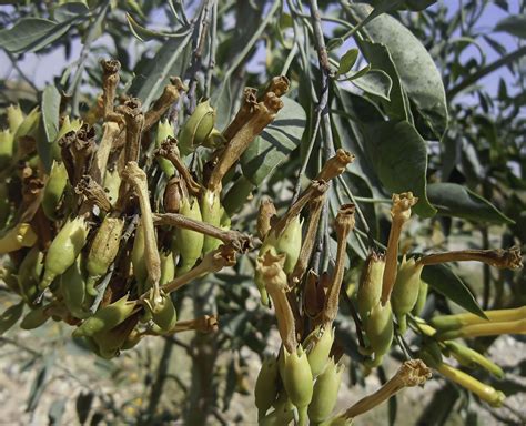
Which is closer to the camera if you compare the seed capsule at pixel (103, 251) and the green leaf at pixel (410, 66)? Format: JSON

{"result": "seed capsule"}

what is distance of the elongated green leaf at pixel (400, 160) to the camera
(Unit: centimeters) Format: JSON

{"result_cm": 25}

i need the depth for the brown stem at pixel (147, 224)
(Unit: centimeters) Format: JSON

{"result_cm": 22}

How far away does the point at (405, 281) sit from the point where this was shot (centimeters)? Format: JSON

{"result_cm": 24}

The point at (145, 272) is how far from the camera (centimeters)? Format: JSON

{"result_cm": 22}

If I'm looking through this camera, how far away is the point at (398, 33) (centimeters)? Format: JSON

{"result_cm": 28}

